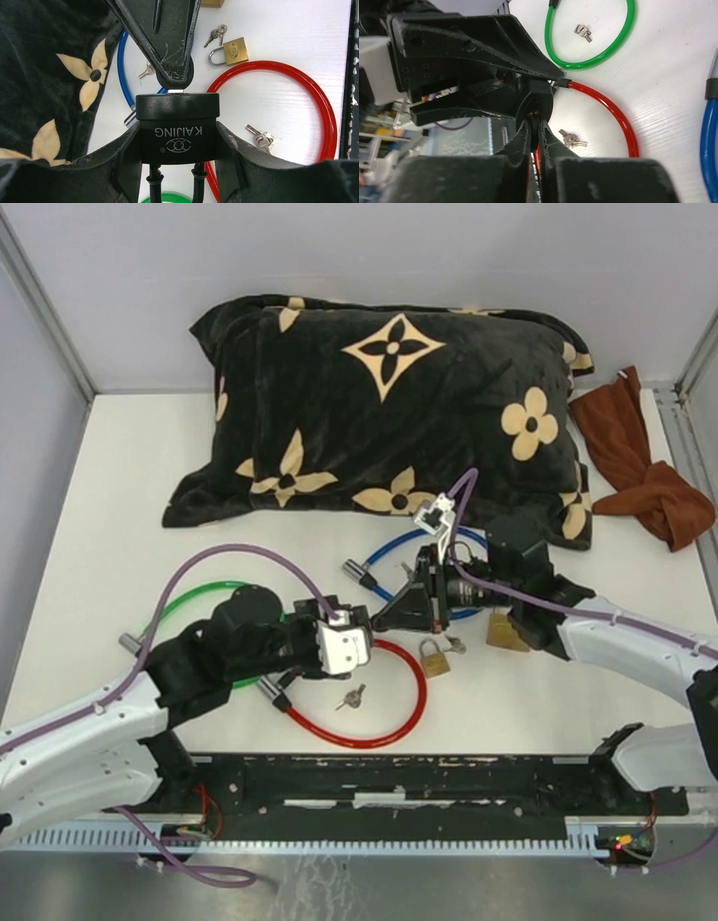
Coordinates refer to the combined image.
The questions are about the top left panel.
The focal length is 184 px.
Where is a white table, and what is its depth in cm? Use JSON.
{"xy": [275, 25], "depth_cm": 25.9}
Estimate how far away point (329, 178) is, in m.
0.035
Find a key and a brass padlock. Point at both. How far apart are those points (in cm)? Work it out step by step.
Key: at (175, 90), depth ≈ 12.7 cm
Brass padlock: at (235, 50), depth ≈ 26.8 cm
Difference across the image ≈ 10.6 cm
Depth difference = 26.8 − 12.7 = 14.1 cm
Straight-line distance = √(difference across the image² + depth difference²) = √(10.6² + 14.1²) = 17.6 cm
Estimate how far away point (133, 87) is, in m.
0.359
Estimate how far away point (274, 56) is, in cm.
25.2
